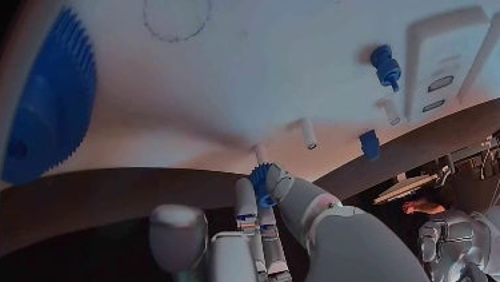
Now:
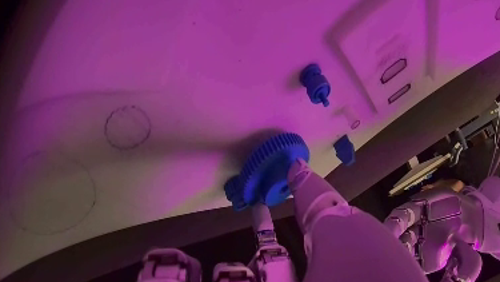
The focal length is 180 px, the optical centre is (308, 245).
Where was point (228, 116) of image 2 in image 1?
[294, 60]
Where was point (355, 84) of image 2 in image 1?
[405, 83]
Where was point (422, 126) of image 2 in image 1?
[429, 142]
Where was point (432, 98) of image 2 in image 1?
[448, 119]
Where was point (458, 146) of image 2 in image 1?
[445, 169]
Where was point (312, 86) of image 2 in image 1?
[387, 67]
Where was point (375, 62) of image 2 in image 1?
[433, 70]
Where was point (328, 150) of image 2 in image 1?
[351, 141]
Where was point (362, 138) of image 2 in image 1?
[385, 137]
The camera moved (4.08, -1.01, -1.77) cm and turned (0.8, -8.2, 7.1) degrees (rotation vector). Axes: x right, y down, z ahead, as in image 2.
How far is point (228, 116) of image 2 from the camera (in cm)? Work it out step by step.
In image 1: (294, 60)
Lens distortion: too large to triangulate
Depth ≈ 8.9 cm
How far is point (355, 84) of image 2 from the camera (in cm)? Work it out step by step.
In image 1: (405, 83)
Lens distortion: too large to triangulate
Depth ≈ 11.5 cm
